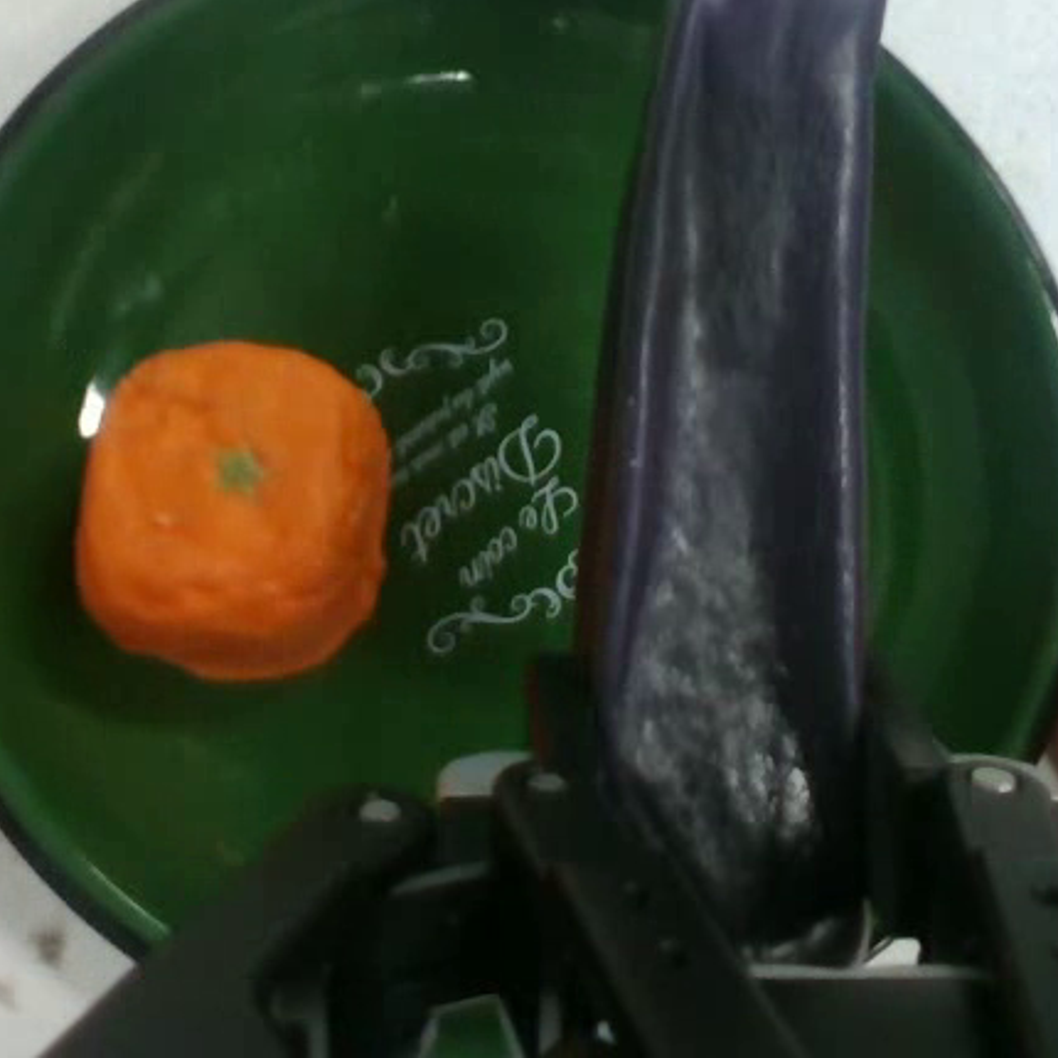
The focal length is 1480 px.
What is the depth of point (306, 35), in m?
0.303
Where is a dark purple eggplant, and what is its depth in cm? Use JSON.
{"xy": [724, 505], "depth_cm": 16.8}
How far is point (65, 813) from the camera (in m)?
0.266
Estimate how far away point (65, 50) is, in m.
0.318
